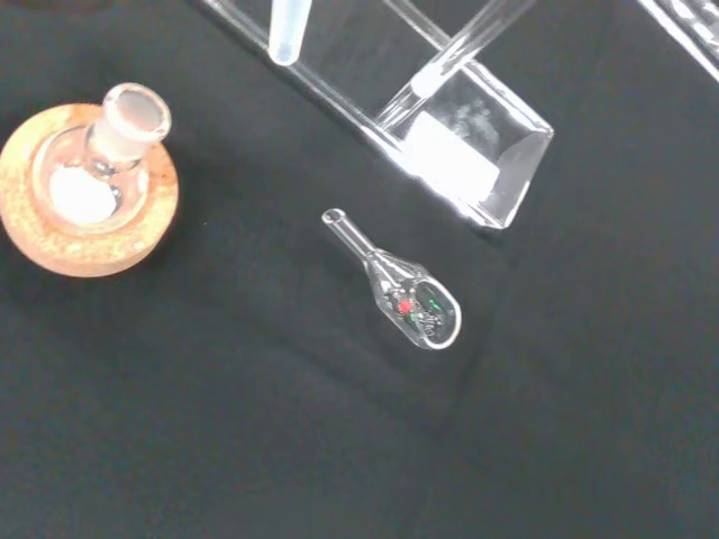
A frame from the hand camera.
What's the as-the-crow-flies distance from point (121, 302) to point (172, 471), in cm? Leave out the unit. 8.8
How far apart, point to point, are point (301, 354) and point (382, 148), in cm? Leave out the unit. 14.4
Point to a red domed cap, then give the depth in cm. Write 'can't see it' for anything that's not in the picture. can't see it
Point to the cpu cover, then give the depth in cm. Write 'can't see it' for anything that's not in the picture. can't see it
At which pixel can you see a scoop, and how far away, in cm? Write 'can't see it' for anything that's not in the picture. (402, 291), 40.2 cm
